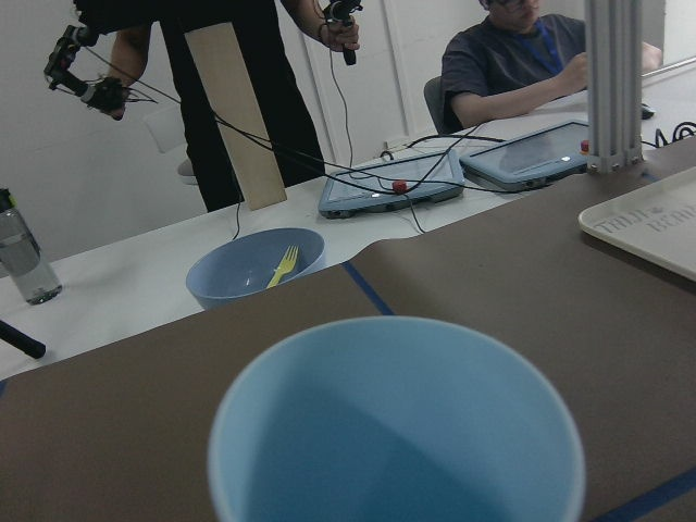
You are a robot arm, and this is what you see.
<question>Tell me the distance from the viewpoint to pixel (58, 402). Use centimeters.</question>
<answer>about 48.6 centimeters</answer>
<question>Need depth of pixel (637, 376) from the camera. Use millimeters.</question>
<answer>about 364 millimeters</answer>
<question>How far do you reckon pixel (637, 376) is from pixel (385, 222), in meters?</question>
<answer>about 0.618 meters</answer>
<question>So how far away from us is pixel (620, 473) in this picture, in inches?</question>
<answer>about 11.9 inches</answer>
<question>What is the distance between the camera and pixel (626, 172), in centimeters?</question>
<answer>about 65.4 centimeters</answer>
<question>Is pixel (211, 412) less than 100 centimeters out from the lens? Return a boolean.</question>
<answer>true</answer>
